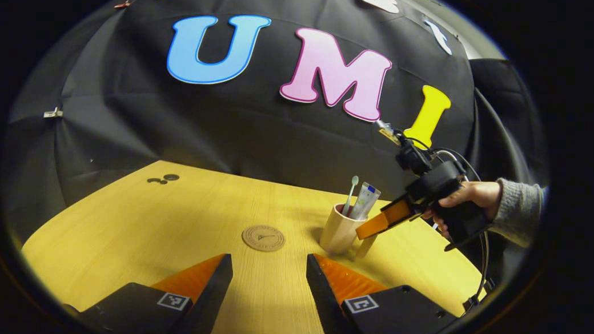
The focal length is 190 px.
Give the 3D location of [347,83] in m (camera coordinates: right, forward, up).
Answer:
(0.174, 0.531, 0.310)

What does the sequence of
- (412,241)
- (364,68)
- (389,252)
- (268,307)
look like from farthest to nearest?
(364,68) → (412,241) → (389,252) → (268,307)

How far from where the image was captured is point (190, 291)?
0.07 m

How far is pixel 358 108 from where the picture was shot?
57.2 centimetres

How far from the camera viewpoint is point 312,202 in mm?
583

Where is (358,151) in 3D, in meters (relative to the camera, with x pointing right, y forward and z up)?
(0.229, 0.645, 0.065)

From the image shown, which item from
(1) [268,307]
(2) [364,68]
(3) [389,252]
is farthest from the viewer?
(2) [364,68]

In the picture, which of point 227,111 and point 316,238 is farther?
point 227,111

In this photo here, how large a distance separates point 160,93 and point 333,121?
1.955 ft

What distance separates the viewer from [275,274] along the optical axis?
0.811 ft

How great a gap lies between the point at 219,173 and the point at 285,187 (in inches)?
10.02

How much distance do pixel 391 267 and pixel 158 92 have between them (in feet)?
2.87

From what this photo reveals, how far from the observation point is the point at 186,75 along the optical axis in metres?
0.43

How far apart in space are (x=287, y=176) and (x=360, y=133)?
319 mm

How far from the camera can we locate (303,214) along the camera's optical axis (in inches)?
19.13

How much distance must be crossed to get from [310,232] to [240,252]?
18.4 cm

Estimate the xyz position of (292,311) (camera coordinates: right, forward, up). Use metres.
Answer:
(0.003, 0.177, -0.224)

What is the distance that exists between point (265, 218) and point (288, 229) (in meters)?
0.06

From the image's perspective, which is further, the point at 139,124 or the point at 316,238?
the point at 139,124

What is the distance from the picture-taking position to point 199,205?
1.280ft

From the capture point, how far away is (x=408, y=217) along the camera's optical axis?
23.9cm

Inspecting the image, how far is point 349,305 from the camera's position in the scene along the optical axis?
0.06 m

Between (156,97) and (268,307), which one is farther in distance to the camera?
(156,97)
